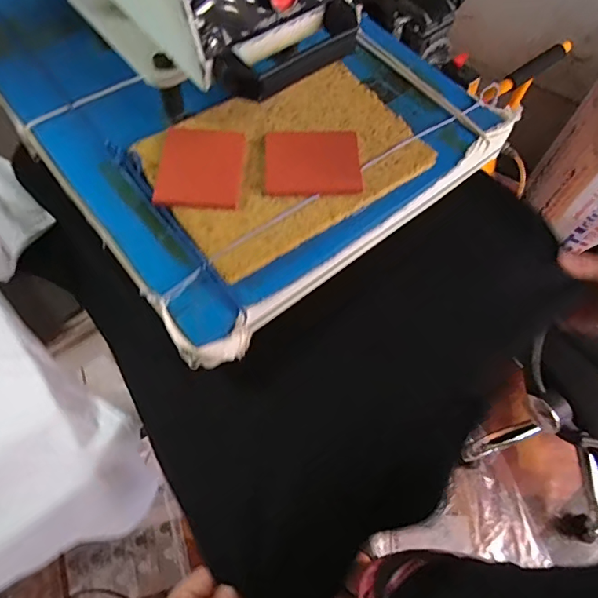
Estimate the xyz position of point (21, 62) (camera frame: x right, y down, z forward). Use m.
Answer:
(-0.313, -0.267, 0.538)

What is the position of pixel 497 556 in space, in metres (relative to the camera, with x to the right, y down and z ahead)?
(0.519, 0.673, 1.250)

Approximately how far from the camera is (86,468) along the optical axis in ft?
1.549

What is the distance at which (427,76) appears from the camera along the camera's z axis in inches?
21.05

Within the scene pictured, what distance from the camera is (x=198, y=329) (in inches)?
15.68

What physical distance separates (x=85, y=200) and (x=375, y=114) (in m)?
0.304

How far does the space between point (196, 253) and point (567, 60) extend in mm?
1345

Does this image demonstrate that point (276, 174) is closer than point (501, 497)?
Yes

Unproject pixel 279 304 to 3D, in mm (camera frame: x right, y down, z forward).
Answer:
(-17, 5, 427)

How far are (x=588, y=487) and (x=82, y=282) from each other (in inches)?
52.48

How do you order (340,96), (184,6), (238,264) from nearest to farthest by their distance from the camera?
(184,6), (238,264), (340,96)

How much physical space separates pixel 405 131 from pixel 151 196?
26.1 cm

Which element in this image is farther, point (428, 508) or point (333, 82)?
point (333, 82)

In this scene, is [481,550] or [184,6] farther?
[481,550]

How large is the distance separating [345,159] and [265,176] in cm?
7.8

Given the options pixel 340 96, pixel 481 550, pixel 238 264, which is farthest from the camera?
pixel 481 550

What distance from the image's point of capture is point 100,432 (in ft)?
1.631

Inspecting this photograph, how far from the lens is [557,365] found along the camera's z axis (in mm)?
881

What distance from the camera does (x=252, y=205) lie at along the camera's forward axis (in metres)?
0.440

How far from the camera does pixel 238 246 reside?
1.371ft

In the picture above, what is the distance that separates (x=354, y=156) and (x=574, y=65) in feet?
3.922

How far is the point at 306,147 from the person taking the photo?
0.468 metres

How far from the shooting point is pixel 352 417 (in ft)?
1.610
